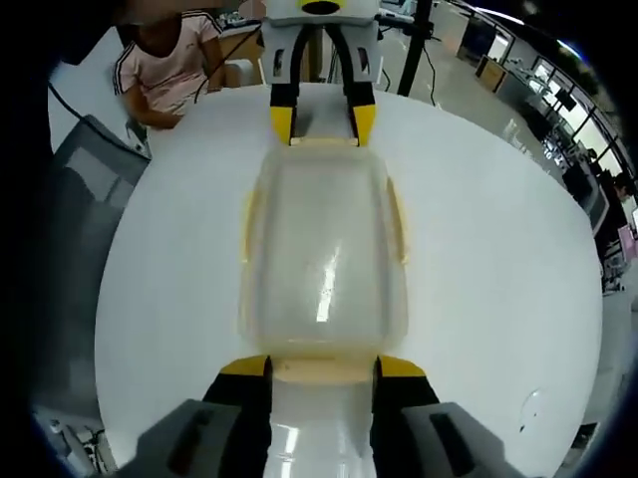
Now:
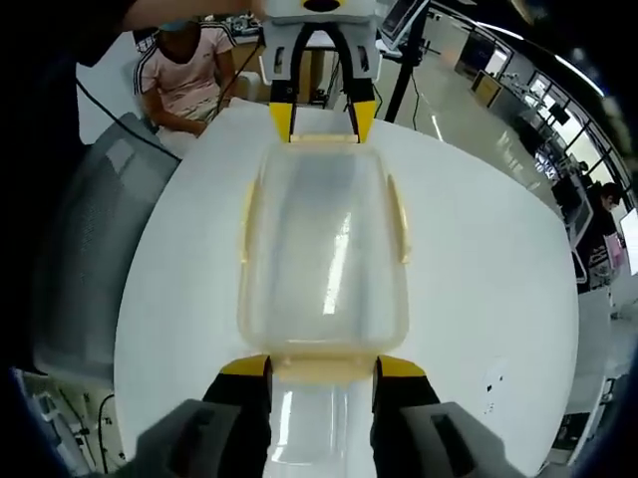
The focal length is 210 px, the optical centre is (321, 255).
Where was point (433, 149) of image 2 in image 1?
[458, 129]
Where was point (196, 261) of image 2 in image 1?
[158, 291]
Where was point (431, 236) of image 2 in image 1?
[473, 243]
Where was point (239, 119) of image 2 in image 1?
[219, 104]
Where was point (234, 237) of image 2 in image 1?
[201, 257]
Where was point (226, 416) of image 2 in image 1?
on the gripper
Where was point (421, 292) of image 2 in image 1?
[463, 324]
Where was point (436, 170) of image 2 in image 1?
[467, 154]
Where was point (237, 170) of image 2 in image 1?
[209, 163]
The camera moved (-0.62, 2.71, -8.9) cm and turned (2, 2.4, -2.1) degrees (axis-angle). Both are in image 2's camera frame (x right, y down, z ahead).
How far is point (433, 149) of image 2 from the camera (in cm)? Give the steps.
Same point in image 1: (458, 129)
Lens distortion: too large to triangulate
Depth by eye ~ 35.8 cm
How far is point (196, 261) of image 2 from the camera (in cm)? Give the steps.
Same point in image 1: (158, 291)
Lens distortion: too large to triangulate
Depth by eye ~ 24.1 cm
